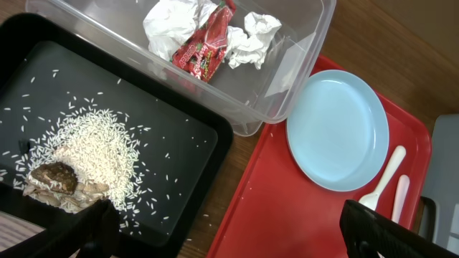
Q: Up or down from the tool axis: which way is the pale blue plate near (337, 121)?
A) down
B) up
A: A
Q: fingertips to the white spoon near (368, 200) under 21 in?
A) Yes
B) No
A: A
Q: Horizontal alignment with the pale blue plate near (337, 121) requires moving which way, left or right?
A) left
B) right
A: B
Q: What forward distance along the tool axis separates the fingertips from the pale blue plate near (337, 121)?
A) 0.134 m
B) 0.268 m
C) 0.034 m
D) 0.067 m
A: B
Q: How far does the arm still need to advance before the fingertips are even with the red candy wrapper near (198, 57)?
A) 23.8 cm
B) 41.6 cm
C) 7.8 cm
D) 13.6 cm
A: A
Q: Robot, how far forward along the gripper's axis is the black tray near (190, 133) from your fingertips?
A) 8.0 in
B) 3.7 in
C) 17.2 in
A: A
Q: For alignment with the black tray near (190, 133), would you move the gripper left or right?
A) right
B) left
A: B
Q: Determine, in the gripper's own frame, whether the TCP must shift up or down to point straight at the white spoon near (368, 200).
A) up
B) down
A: B
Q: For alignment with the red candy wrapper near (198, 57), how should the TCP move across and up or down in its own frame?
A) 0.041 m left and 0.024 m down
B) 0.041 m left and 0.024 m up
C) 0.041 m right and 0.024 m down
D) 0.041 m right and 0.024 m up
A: B
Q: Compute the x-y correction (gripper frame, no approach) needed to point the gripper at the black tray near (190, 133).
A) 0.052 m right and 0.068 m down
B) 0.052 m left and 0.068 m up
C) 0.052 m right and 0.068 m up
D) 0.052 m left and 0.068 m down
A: D
